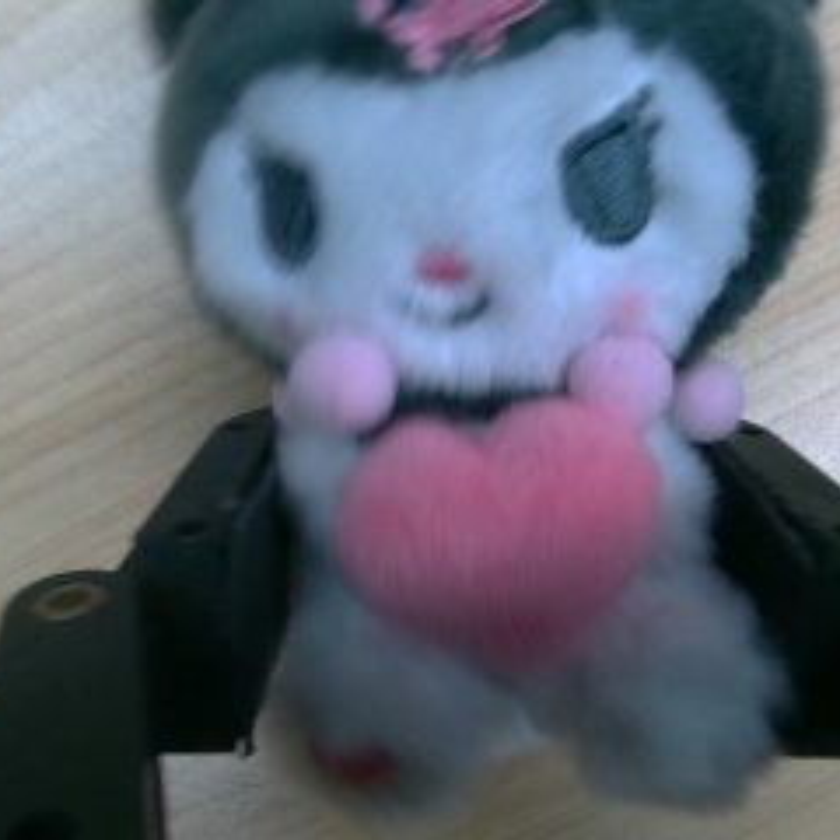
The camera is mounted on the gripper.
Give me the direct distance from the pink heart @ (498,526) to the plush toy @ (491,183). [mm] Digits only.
34
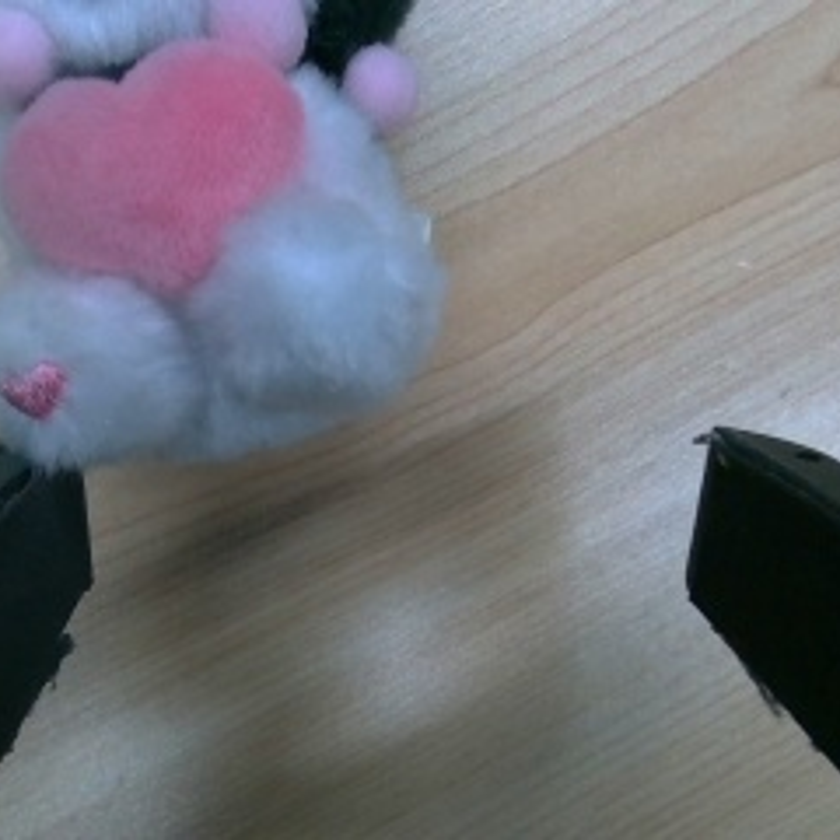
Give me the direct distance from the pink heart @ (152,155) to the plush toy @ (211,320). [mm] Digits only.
17
